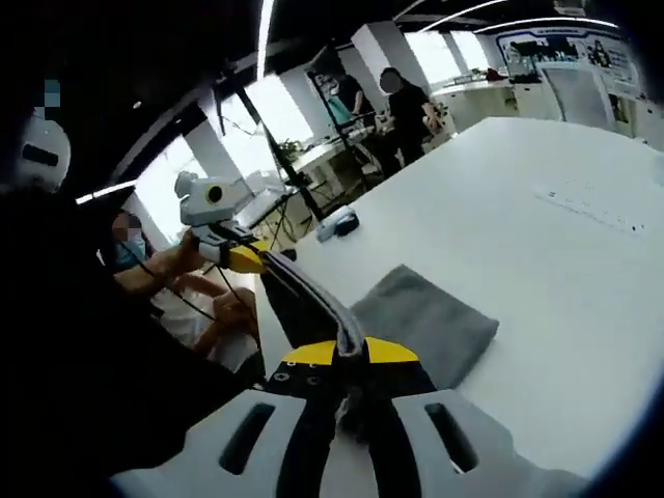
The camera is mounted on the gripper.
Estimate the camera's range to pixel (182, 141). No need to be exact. About 10 feet.
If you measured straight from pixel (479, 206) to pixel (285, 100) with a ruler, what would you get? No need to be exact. About 14 feet.
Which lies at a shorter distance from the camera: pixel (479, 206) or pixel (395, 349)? Pixel (395, 349).
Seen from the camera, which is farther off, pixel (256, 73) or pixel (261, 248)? Pixel (256, 73).
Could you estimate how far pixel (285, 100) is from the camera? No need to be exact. About 11 feet.
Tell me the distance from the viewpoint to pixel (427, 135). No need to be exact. About 6 feet.
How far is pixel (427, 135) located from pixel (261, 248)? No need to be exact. About 7 feet.
